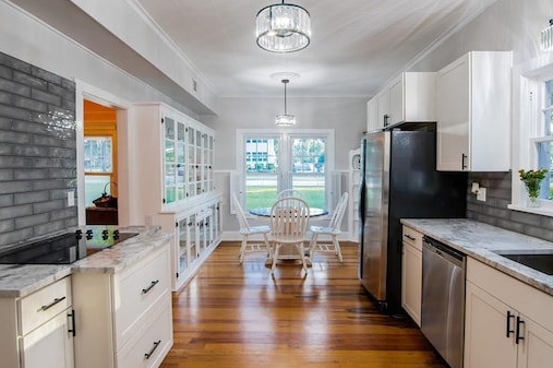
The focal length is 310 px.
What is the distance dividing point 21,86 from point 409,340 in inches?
125

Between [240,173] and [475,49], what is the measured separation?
161 inches

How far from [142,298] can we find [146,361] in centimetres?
42

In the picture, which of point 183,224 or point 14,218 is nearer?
point 14,218

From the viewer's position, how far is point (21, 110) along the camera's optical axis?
1904 mm

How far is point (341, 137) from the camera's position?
5627 mm

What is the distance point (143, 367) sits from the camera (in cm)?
185

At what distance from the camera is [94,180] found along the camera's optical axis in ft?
17.4

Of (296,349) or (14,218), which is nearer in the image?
(14,218)

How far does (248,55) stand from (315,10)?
1271 mm

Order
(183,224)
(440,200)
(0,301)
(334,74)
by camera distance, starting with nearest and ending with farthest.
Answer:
(0,301) < (440,200) < (183,224) < (334,74)

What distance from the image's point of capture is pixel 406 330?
2.52m

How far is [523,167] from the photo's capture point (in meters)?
2.08

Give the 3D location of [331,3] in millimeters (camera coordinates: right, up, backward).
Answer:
(460, 1499, -2489)

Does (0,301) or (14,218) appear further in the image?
(14,218)

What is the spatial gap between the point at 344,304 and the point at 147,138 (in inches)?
103

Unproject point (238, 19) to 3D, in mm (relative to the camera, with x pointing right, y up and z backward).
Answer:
(-342, 1514, -2795)

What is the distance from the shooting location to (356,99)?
5.58 meters

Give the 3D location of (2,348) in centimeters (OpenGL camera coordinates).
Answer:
(-104, -63, -124)

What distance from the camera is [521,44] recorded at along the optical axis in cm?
206

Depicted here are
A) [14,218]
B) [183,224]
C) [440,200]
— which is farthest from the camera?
[183,224]

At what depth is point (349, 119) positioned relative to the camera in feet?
18.4

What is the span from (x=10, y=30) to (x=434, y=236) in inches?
116
